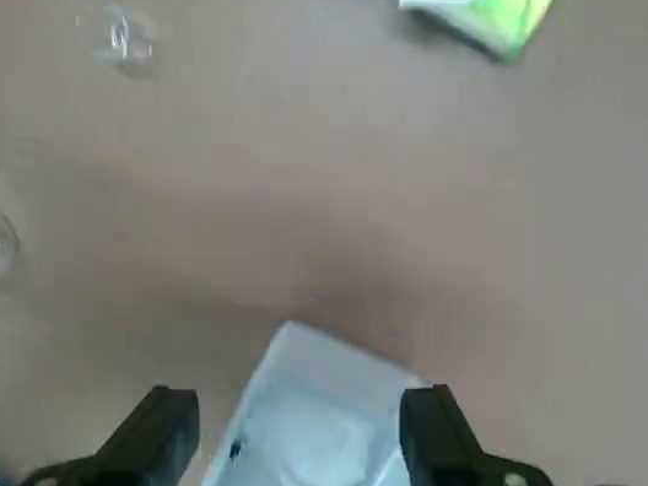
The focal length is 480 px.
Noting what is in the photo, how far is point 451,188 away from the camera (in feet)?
1.33

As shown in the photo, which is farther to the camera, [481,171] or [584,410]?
[584,410]

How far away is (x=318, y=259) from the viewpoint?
429 millimetres

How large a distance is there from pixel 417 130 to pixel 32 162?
34.5 centimetres

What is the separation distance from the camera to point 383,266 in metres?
0.43

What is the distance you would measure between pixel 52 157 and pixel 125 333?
17.5cm

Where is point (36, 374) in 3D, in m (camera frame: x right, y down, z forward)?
(-0.290, 0.133, 0.479)

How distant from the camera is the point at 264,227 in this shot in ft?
1.40

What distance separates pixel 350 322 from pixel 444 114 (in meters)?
0.20

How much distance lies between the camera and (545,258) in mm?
413

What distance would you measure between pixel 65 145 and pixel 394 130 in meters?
0.29

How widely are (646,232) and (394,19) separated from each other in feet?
0.92

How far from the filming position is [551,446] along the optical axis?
17.73 inches

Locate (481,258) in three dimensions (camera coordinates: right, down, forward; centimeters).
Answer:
(13.9, 1.4, 41.7)

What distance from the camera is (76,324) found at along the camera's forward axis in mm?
463

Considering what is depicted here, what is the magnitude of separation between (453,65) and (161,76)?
245 millimetres

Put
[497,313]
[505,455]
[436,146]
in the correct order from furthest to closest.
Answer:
1. [505,455]
2. [497,313]
3. [436,146]

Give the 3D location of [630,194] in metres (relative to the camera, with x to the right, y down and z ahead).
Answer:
(0.260, -0.041, 0.395)

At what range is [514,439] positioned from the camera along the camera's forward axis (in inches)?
17.80

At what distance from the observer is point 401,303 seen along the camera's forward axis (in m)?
0.43

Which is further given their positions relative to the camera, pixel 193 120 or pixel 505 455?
pixel 505 455

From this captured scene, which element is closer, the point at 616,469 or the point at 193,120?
the point at 193,120

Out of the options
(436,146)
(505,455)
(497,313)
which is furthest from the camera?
(505,455)
